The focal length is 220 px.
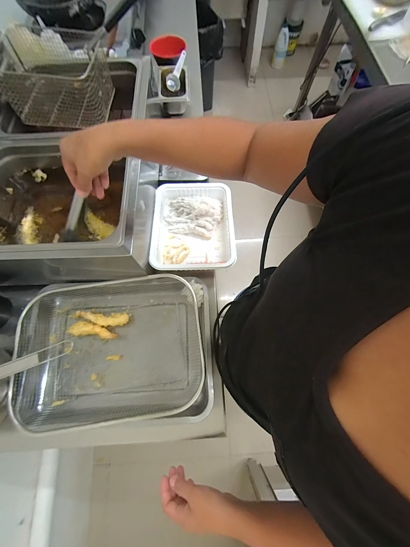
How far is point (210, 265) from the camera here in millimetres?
486

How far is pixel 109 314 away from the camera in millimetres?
502

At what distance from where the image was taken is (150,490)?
1.224m

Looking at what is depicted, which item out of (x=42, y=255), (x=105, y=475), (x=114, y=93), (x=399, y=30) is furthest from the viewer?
(x=105, y=475)

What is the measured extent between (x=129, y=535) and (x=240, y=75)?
320.4 centimetres

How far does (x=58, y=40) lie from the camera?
0.628 metres

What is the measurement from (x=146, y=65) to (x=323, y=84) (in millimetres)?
2318

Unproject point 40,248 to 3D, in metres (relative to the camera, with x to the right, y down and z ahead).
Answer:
(-0.294, -0.044, 0.390)

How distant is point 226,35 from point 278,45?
513mm

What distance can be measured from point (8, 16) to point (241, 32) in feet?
5.916

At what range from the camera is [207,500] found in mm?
332

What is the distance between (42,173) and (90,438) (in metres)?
0.584

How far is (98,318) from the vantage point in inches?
19.21

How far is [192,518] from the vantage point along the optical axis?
32.4 centimetres

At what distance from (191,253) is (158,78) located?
2.157ft

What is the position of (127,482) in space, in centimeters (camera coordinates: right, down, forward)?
(-42.6, 114.6, 117.4)

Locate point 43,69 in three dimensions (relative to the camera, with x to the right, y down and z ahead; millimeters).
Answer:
(-396, -498, 541)

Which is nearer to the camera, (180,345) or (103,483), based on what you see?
(180,345)

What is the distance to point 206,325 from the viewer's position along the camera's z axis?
0.488 metres

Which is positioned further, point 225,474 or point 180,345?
point 225,474

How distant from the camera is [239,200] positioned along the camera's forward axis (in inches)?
28.37

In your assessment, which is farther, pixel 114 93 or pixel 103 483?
pixel 103 483

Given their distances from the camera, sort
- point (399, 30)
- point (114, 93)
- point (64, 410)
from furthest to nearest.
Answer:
point (399, 30), point (114, 93), point (64, 410)
